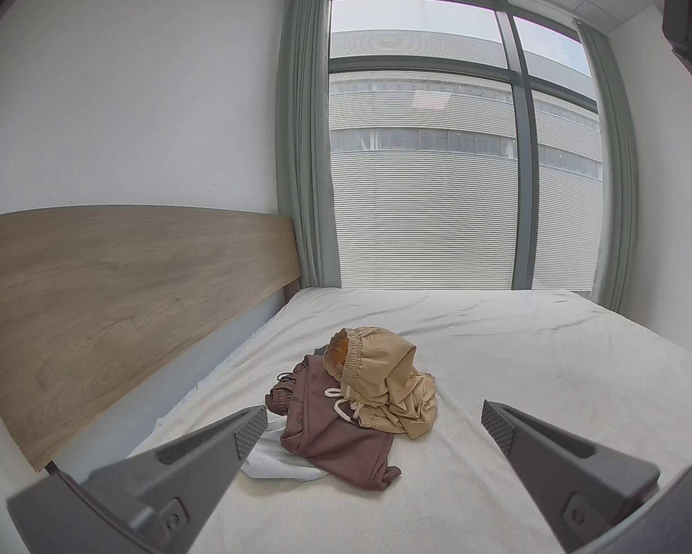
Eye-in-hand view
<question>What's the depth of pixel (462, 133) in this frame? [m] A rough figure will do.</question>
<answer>1.36</answer>
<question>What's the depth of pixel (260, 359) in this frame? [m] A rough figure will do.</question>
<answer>0.67</answer>
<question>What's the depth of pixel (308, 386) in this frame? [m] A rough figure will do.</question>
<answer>0.45</answer>
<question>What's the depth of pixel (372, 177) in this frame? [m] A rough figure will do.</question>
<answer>1.50</answer>
